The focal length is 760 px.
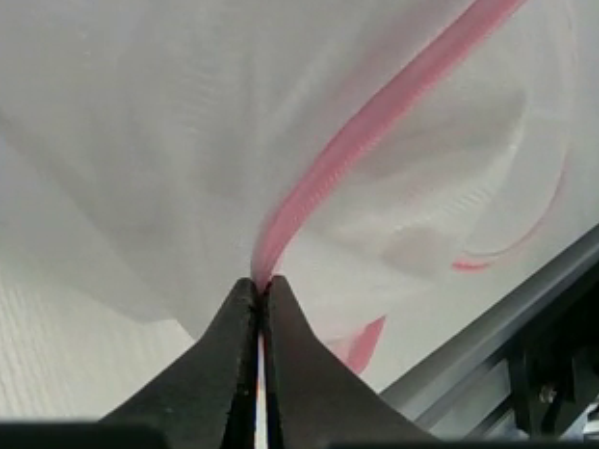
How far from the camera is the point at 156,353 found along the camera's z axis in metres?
0.247

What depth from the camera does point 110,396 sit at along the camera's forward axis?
0.775ft

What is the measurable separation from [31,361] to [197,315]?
0.169ft

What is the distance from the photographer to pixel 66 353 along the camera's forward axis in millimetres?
224

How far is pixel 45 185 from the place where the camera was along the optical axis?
0.688ft

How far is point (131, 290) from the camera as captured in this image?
23.3 cm

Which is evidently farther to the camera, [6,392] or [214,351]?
[6,392]

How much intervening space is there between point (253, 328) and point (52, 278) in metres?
0.119

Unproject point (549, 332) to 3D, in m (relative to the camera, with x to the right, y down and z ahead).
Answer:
(0.133, 0.057, 0.410)

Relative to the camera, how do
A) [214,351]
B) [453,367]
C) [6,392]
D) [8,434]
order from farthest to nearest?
1. [453,367]
2. [6,392]
3. [214,351]
4. [8,434]

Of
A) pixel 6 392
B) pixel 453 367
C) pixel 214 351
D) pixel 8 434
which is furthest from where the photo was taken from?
pixel 453 367

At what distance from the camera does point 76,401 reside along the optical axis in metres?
0.228

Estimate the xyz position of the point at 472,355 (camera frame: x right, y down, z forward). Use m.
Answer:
(0.085, 0.064, 0.378)

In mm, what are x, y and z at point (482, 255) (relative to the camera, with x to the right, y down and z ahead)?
(89, 15, 375)

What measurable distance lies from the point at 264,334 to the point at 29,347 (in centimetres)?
12.3

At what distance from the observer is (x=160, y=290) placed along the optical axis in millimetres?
233

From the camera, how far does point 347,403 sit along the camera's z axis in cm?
8.8

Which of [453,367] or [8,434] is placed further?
[453,367]

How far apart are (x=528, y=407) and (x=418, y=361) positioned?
0.091m

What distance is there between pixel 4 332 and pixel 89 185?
0.047 m

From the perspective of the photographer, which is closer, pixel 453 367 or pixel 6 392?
pixel 6 392

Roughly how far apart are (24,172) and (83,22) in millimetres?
45

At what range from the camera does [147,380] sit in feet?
0.804
